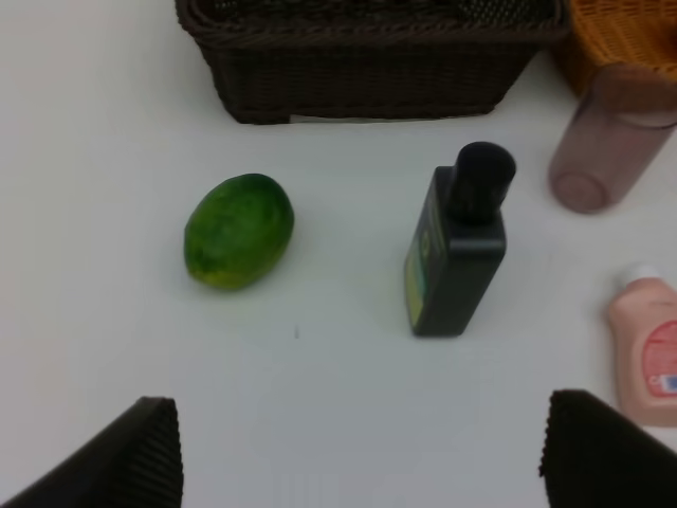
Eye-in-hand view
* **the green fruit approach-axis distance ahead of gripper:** 0.26 meters
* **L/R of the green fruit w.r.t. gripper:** left
